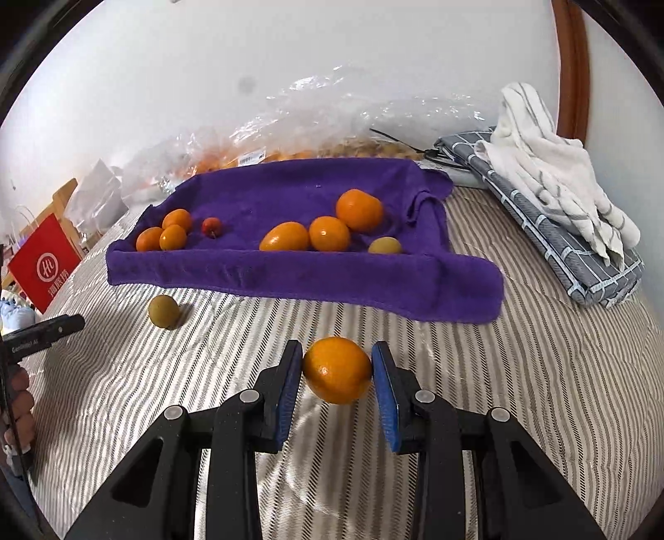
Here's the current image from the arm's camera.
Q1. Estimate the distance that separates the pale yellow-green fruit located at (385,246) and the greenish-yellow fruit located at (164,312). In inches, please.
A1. 7.0 inches.

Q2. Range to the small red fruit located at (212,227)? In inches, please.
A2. 9.7 inches.

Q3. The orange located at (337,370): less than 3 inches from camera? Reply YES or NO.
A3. NO.

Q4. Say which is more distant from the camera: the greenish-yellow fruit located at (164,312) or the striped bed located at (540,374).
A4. The greenish-yellow fruit.

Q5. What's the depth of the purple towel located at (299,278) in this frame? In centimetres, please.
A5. 17.6 centimetres.

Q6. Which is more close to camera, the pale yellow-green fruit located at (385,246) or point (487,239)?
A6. The pale yellow-green fruit located at (385,246).

